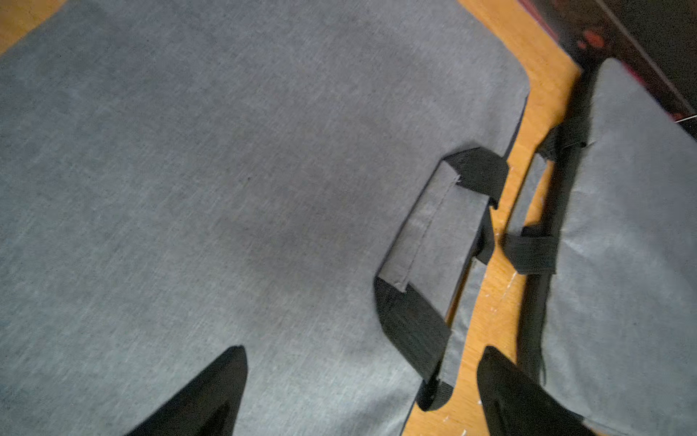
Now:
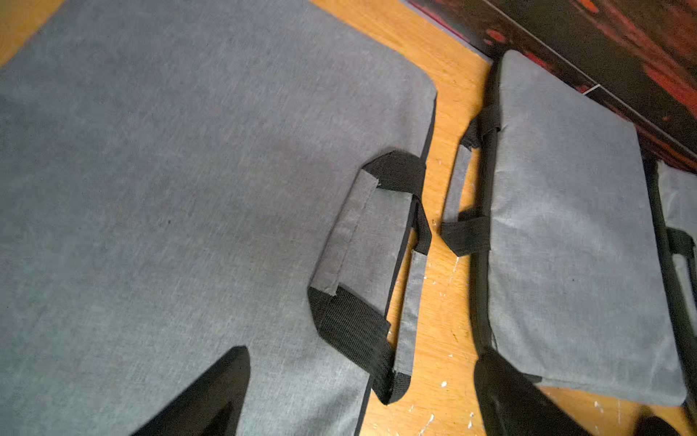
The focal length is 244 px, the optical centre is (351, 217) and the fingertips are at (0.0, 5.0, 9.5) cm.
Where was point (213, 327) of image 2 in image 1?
[279, 300]
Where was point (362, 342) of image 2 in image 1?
[422, 347]
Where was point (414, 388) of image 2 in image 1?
[452, 400]
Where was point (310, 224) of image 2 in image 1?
[385, 210]
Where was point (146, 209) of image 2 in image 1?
[227, 160]
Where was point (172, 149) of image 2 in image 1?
[260, 100]
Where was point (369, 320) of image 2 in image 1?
[432, 325]
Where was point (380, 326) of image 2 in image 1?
[442, 334]
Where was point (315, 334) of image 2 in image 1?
[376, 327]
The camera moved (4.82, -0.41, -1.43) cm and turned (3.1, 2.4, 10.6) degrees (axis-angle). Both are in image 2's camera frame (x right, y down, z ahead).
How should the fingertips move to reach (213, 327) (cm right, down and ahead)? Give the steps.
Match in image 1: (279, 300)
Lens distortion: small
With the camera's turn undone = (279, 300) rotated by (-3.1, -2.4, -10.6) degrees = (285, 329)
Disparity in x = 285 - 213 = 72 px
Pixels from centre = 285 - 351 = -66 px
Depth = (focal length · move right - pixels from centre · move ahead) / disparity = (244 · 4.82 - (-66) · (-1.43)) / 72 = (1176.08 - 94.38) / 72 = 1081.7 / 72 = 15.0 cm
Right of the camera ≈ -8.5 cm
Down from the camera ≈ 6.4 cm
Offset = (right, down, depth) - fingertips = (-8.5, 6.4, 15.0) - (0.0, 5.0, 9.5) = (-8.5, 1.4, 5.5) cm
Between the fingers? no
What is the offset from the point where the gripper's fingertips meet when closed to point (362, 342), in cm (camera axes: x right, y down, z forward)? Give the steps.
Match in image 1: (422, 347)
Lens distortion: small
With the camera's turn undone = (422, 347) rotated by (-3.1, -2.4, -10.6) degrees = (437, 348)
Disparity in x = 437 - 362 = 75 px
Pixels from centre = 437 - 351 = 86 px
Depth = (focal length · move right - pixels from centre · move ahead) / disparity = (244 · 4.82 - 86 · (-1.43)) / 75 = (1176.08 - (-122.98)) / 75 = 1299.06 / 75 = 17.3 cm
Right of the camera ≈ 0.8 cm
Down from the camera ≈ 8.3 cm
Offset = (right, down, depth) - fingertips = (0.8, 8.3, 17.3) - (0.0, 5.0, 9.5) = (0.8, 3.3, 7.8) cm
Between the fingers? no
